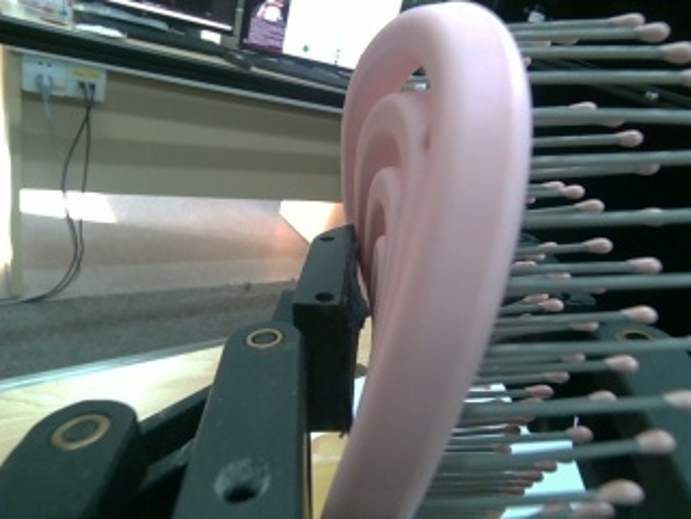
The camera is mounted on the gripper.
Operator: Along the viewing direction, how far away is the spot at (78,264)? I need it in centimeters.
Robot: 156.6 cm
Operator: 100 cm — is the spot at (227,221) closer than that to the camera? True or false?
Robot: False
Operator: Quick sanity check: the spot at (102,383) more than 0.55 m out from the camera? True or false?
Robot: False
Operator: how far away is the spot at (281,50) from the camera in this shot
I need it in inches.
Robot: 69.8 in
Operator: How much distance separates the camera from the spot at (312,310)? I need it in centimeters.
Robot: 8.2 cm
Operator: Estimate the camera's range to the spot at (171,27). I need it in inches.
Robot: 60.9 in
